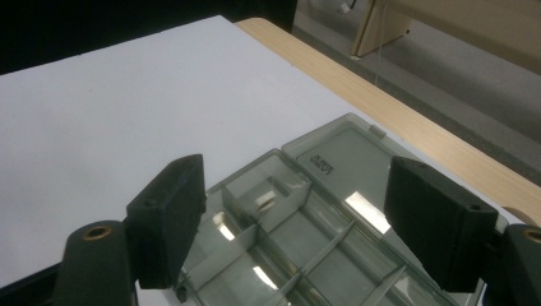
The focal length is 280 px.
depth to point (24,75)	364 mm
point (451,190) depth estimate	73 mm
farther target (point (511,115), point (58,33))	point (511,115)
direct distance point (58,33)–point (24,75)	311 mm
